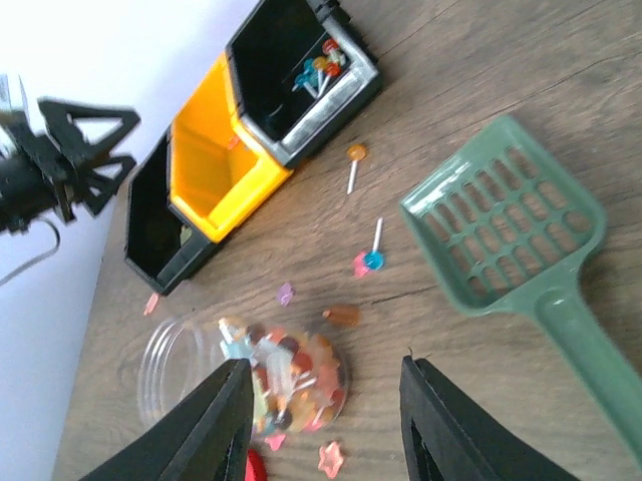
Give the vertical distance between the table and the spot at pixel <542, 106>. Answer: 0.000 m
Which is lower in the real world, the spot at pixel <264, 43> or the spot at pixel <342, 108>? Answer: the spot at pixel <342, 108>
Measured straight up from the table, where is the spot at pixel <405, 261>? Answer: 0.000 m
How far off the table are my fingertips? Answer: 0.160 m
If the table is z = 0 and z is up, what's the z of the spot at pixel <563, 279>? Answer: 0.022 m
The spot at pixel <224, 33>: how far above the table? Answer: 0.040 m
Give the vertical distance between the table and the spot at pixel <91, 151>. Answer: 0.171 m
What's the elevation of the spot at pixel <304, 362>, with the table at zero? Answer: 0.047 m
